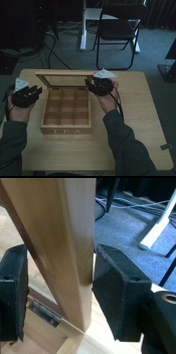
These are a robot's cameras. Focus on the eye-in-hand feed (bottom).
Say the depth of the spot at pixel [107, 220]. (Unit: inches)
67.1 inches.
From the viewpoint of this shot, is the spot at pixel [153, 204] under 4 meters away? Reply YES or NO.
YES.
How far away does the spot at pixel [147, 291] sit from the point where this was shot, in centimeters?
7.9 centimeters.
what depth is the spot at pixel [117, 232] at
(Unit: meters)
1.610 meters.
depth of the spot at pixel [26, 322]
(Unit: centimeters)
25.6 centimeters.
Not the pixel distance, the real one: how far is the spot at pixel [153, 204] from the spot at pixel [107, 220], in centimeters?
41.2 centimeters.
